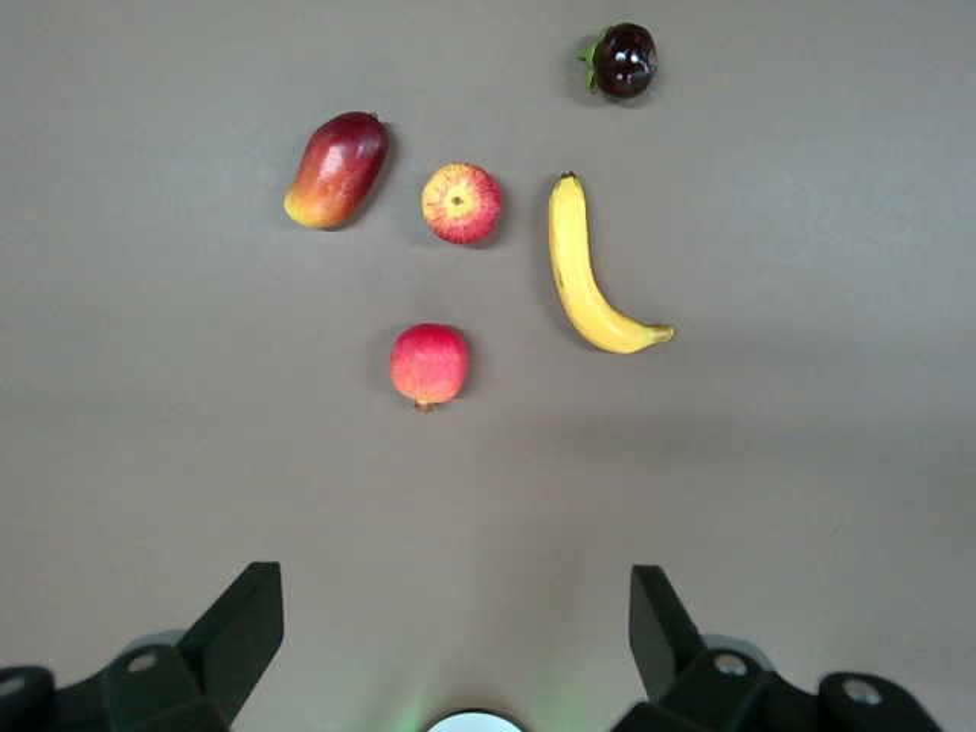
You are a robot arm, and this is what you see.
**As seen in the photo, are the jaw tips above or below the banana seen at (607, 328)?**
Below

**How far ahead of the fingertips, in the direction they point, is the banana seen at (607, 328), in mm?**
417 millimetres

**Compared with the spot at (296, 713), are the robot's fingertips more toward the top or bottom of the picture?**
Top

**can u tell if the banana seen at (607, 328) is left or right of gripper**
Right

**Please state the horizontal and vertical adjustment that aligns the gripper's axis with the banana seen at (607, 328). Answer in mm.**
Right: 121 millimetres and up: 69 millimetres

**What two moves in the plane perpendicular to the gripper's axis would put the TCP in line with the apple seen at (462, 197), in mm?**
Left: 17 millimetres and up: 186 millimetres

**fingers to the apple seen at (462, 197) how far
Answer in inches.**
16.7 inches

